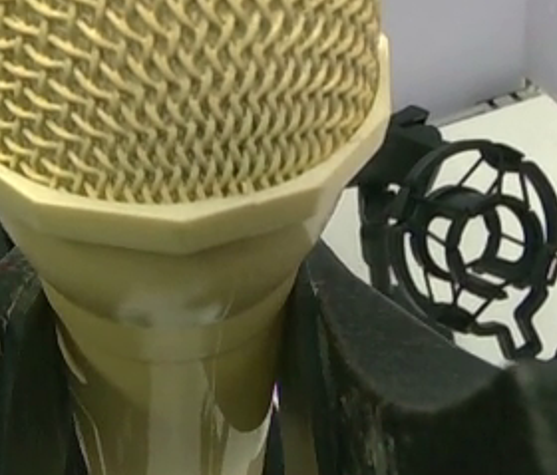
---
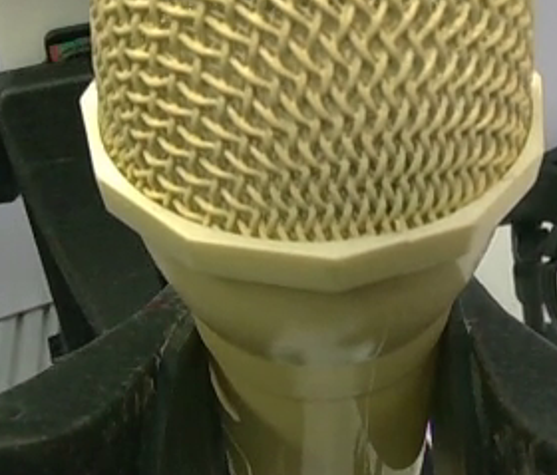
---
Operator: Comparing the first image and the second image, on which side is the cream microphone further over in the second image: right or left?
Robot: right
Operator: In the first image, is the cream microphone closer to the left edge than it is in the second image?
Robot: yes
